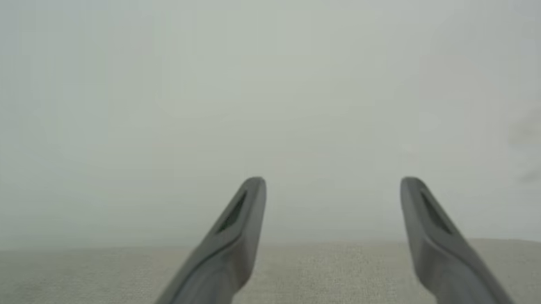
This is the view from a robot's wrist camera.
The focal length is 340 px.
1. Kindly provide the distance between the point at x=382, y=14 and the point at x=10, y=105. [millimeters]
708 mm.
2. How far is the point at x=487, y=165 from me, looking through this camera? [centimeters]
55.7 cm.
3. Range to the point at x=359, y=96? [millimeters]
576 mm.
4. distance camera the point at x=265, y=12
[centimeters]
57.4 cm.
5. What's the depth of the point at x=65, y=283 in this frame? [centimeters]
46.5 cm.
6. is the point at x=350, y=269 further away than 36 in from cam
No.
